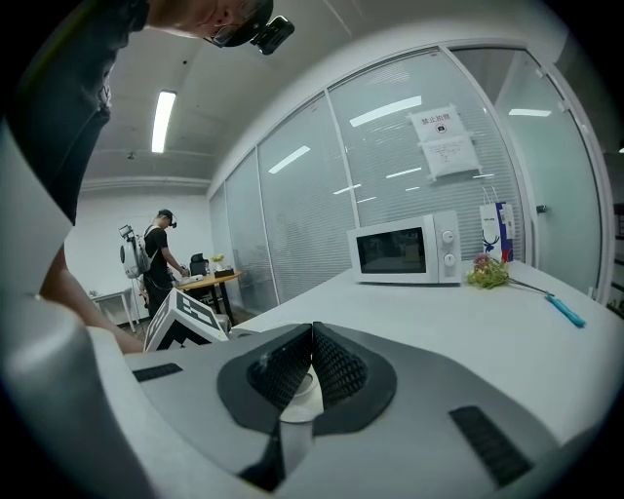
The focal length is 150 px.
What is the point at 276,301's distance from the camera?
1801 millimetres

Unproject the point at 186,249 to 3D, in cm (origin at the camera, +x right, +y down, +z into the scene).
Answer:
(-294.0, -5.9, 285.9)

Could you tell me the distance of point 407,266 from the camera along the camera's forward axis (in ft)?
1.610

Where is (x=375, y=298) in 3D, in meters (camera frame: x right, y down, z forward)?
(0.214, 0.160, 0.470)

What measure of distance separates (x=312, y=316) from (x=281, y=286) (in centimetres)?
131.8

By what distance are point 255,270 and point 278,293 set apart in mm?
518

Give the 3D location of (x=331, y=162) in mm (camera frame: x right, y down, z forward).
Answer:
(151, -699, 1054)

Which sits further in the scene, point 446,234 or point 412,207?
point 412,207

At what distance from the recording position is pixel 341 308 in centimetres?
45.2

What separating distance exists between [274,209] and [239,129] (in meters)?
1.740

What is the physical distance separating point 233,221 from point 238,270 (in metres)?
0.831

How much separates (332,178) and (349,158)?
0.646 feet

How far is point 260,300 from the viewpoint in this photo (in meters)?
2.057

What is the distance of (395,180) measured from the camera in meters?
0.810

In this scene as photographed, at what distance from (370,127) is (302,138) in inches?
25.13

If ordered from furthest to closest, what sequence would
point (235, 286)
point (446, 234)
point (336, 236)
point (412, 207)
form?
point (235, 286)
point (336, 236)
point (412, 207)
point (446, 234)

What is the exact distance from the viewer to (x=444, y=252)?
1.262 feet

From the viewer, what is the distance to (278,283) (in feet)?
5.591

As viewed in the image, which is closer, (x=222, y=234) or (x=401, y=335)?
(x=401, y=335)

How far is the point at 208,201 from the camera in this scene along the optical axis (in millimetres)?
3142

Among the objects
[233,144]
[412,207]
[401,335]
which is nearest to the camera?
[401,335]

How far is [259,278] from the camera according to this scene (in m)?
1.968

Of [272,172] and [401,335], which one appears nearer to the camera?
[401,335]
